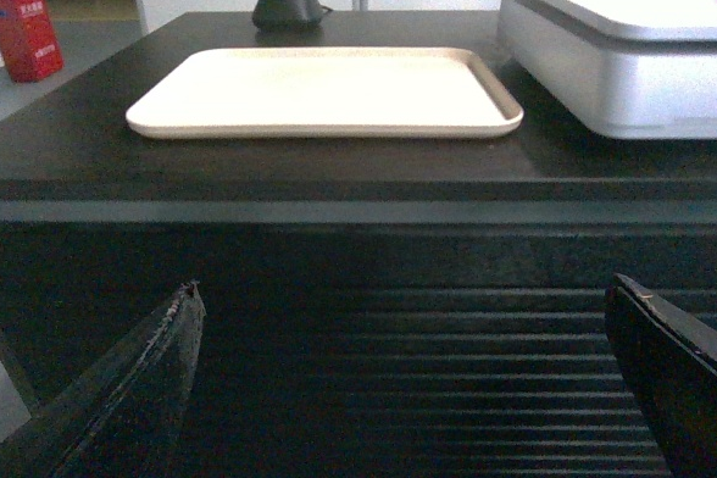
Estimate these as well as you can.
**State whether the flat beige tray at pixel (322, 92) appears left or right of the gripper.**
Left

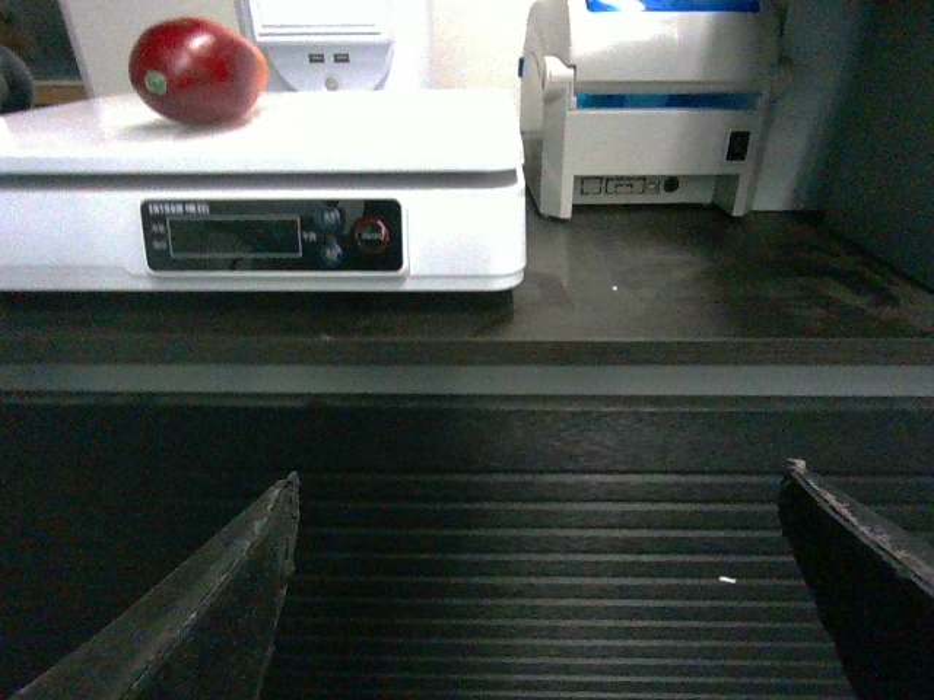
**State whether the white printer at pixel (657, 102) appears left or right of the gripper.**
Right

